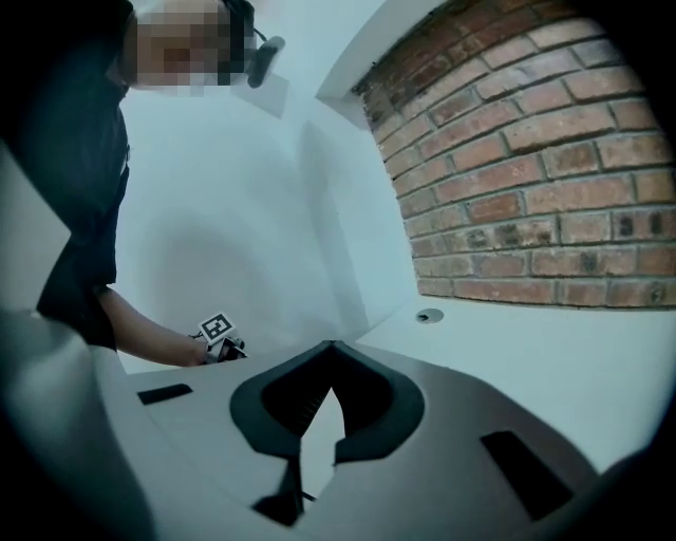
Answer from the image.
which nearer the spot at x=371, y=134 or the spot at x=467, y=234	The spot at x=467, y=234.
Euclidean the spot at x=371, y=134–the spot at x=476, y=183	13.1 in.
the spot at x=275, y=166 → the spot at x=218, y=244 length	9.7 in.
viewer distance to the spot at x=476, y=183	9.4 in.
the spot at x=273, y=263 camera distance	14.7 in.
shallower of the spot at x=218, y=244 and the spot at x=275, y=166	The spot at x=218, y=244.
